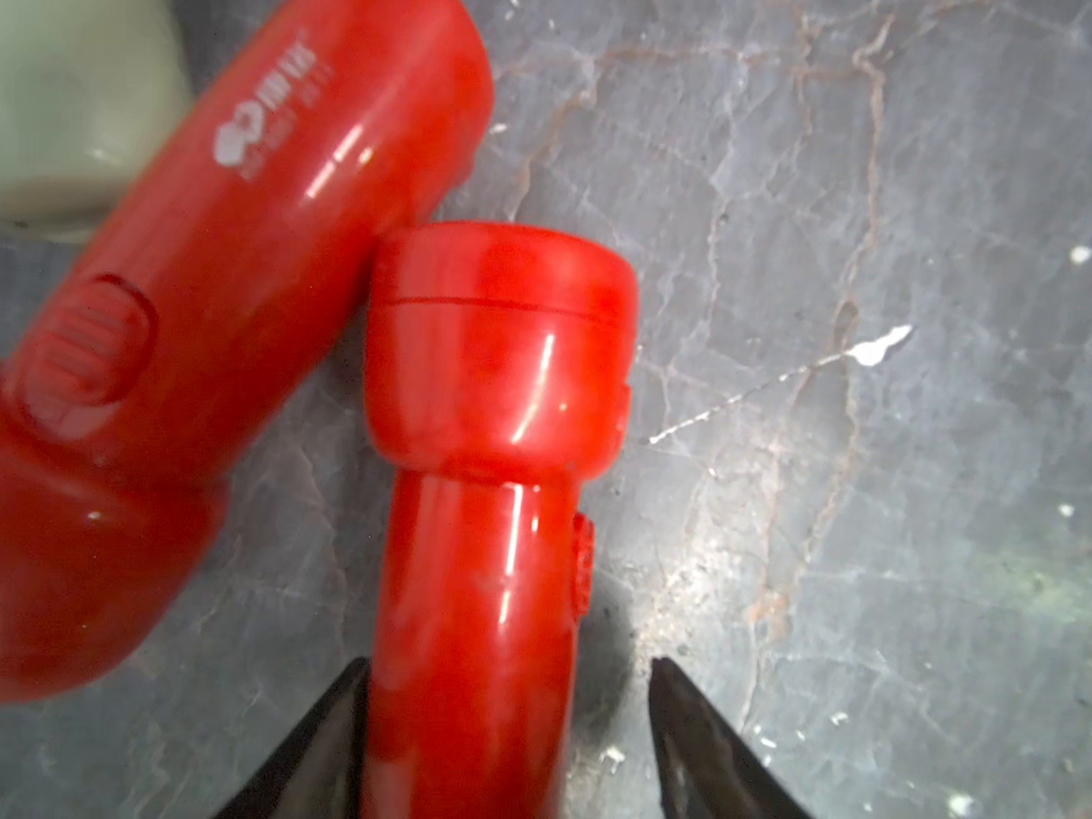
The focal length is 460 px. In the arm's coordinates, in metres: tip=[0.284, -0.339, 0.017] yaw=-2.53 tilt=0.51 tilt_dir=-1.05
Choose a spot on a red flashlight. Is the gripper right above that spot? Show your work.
Red flashlight: pixel (448, 738)
Where the gripper would land: (515, 673)
Error right in the picture ≈ -0.012 m
Error up in the picture ≈ 0.004 m
Picture right, in the arm's axes = (cos(yaw), sin(yaw)) = (cos(-2.53), sin(-2.53)) = (-0.819, -0.574)
Picture up, in the arm's axes = (-sin(yaw), cos(yaw)) = (0.574, -0.819)
Move = error right · picture right + error up · picture up = -0.012 · (-0.819, -0.574) + 0.004 · (0.574, -0.819) = (0.012, 0.004) m
Target = tip + move = (0.284, -0.339) + (0.012, 0.004) = (0.296, -0.335) m
Length of the move = √(0.012² + 0.004²) = 0.013 m
Lined up (within 0.02 m)? 0.013 < 0.02, so yes
